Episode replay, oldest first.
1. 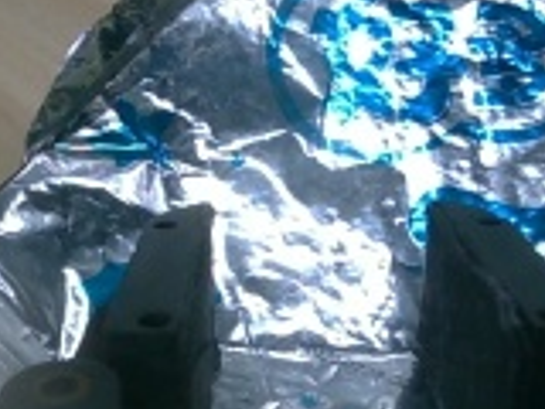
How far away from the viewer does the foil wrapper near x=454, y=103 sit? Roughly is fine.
~115 mm

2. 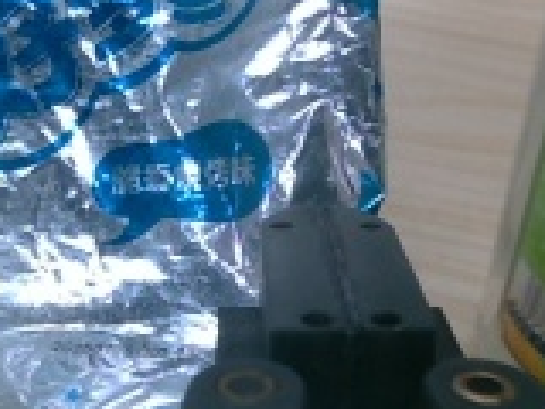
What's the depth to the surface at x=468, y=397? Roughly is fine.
~70 mm

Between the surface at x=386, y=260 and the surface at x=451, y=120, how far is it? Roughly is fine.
~158 mm

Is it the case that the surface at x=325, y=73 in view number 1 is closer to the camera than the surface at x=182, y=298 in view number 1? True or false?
false

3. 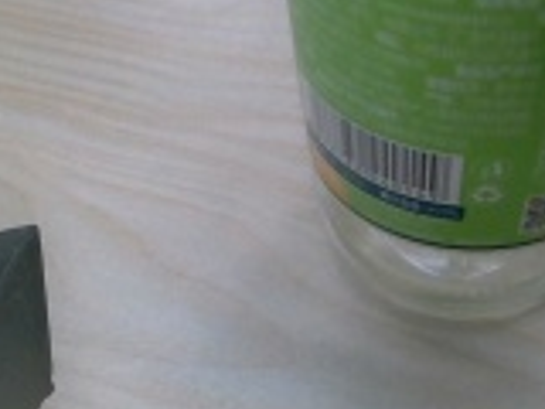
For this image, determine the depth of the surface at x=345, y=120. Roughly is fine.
~116 mm

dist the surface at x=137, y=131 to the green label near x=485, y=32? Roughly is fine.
~127 mm

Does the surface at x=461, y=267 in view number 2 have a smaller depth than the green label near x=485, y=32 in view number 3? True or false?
false

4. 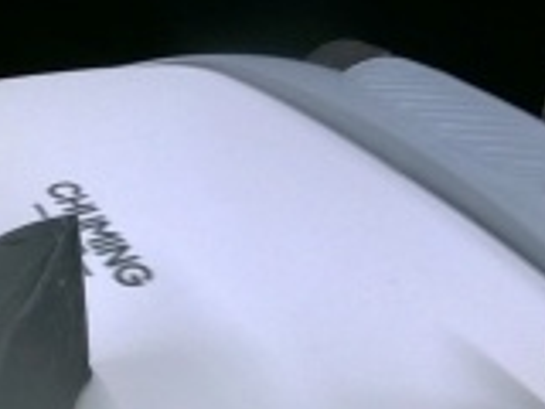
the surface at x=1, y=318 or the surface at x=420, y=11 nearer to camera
the surface at x=1, y=318

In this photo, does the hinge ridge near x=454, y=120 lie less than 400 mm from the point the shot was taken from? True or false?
true

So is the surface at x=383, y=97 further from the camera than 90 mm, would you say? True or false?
true

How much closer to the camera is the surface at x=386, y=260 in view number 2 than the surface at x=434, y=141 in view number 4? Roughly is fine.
78 mm

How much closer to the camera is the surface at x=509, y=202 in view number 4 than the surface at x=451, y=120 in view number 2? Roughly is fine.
90 mm

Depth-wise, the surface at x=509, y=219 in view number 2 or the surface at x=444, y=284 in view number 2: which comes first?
the surface at x=509, y=219 in view number 2

